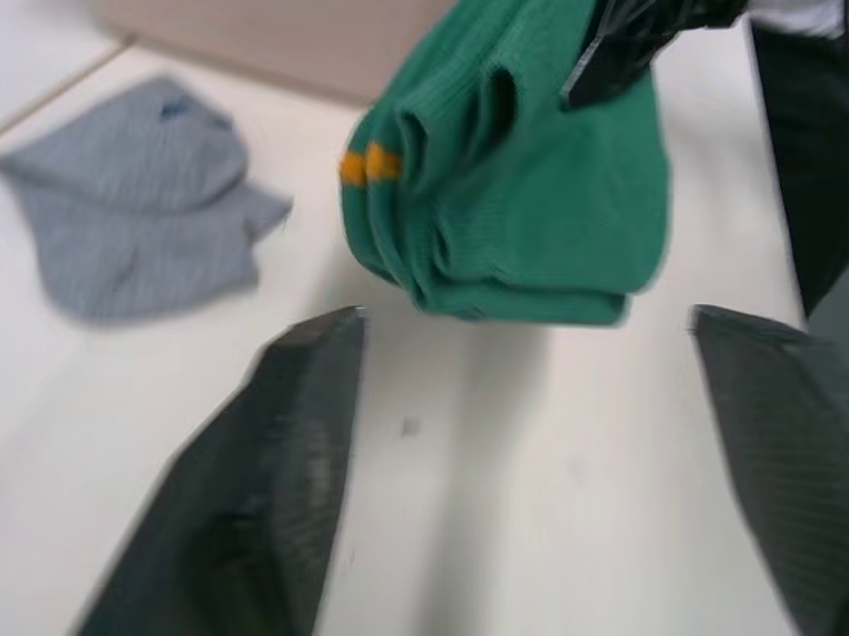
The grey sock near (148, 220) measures 9 cm across.
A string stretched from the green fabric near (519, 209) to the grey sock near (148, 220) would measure 18 cm.
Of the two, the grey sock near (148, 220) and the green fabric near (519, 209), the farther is the grey sock.
